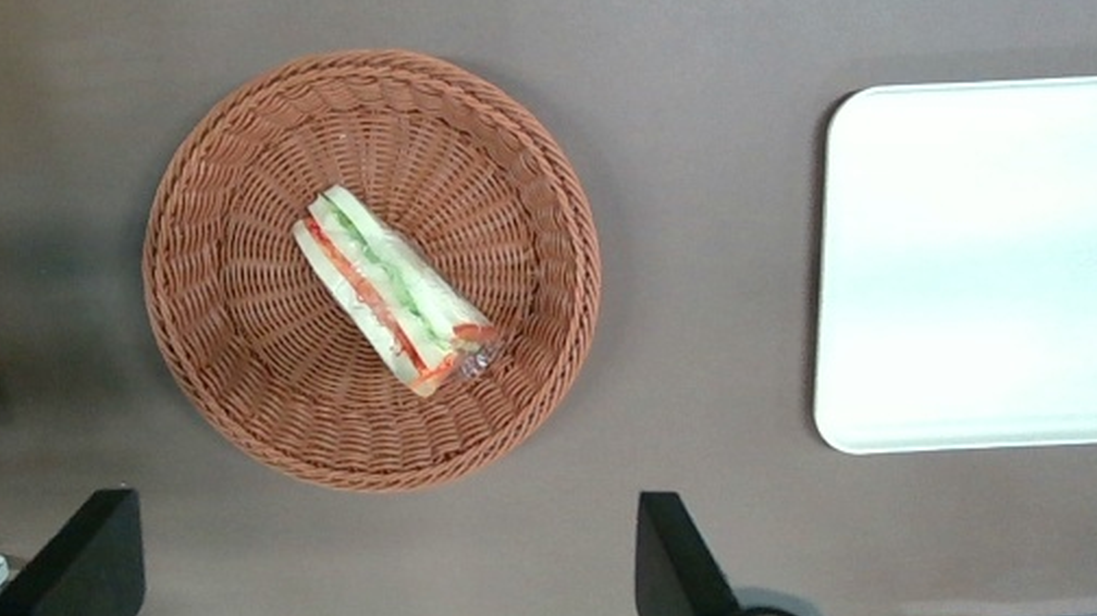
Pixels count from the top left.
- What's the minimum gripper opening that fits around the basket (centimeters)?
- 29.2 centimetres
- Which of these two is further from the camera: the tray, the sandwich?
- The tray is more distant.
